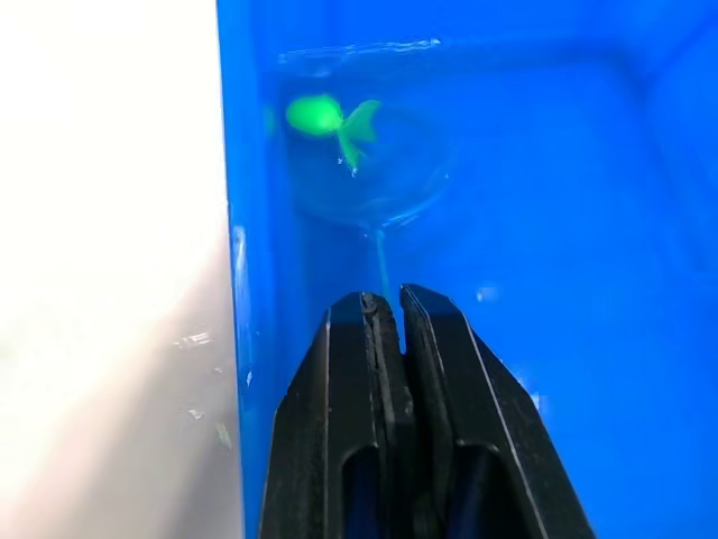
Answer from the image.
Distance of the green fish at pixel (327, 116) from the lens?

17.8 cm or so.

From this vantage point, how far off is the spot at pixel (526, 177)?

The camera is 17.7 cm from the spot at pixel (526, 177).

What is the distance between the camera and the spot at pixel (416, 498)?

Approximately 6.1 cm.

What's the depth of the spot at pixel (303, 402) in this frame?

Maybe 6.2 cm.

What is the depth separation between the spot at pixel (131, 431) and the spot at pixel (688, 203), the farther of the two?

I'd say 2.5 cm.

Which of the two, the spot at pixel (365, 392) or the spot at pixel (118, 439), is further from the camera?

The farther one is the spot at pixel (118, 439).

